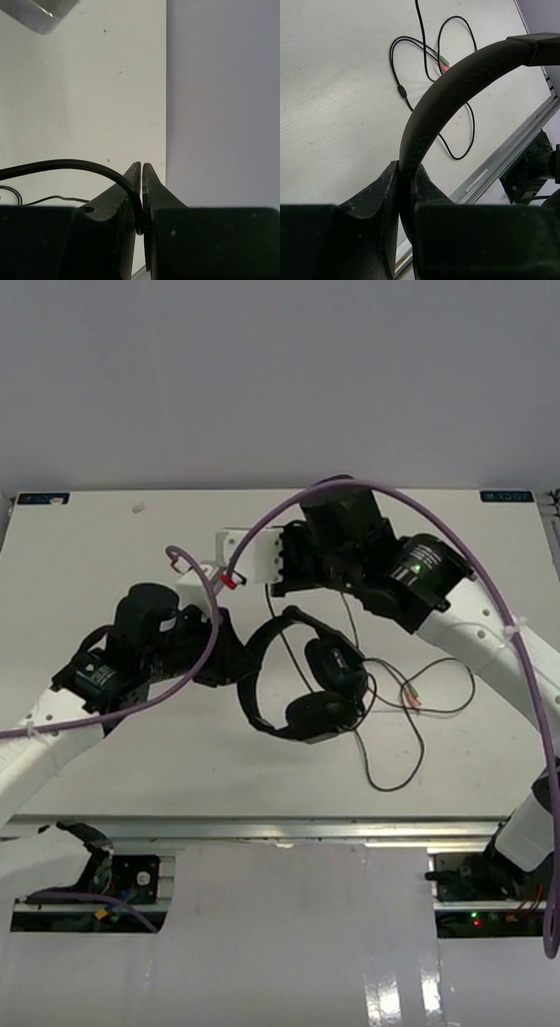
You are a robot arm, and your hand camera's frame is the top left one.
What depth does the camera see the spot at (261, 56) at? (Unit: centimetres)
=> 47.3 centimetres
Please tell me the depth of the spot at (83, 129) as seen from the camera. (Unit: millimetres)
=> 484 millimetres
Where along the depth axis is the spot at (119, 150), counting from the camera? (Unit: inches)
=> 22.2 inches
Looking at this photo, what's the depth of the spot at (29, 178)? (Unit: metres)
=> 0.422 metres
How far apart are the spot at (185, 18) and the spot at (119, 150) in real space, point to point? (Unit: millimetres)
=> 377 millimetres
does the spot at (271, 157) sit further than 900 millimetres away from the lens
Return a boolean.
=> False
